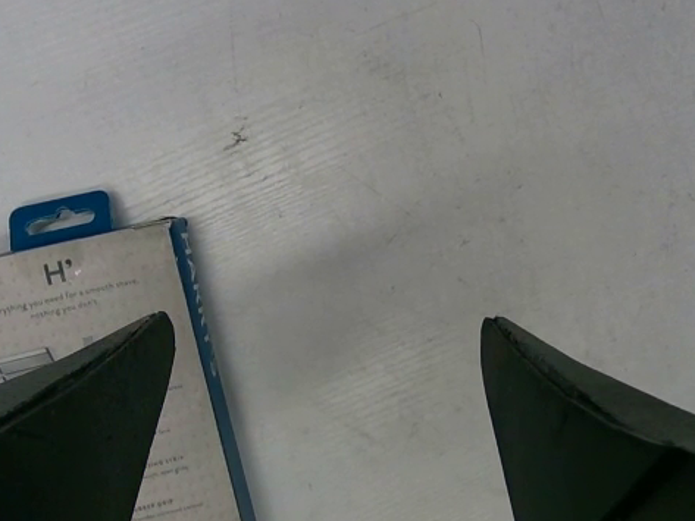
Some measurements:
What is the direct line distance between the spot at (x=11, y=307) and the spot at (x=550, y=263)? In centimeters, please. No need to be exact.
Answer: 27
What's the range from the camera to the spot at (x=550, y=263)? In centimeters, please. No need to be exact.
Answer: 31
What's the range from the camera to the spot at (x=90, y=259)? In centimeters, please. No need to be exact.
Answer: 26
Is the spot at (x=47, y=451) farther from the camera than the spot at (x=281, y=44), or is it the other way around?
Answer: spot at (x=281, y=44)
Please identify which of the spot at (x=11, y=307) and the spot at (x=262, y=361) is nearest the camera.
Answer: spot at (x=11, y=307)
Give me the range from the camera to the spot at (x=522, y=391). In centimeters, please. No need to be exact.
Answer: 11
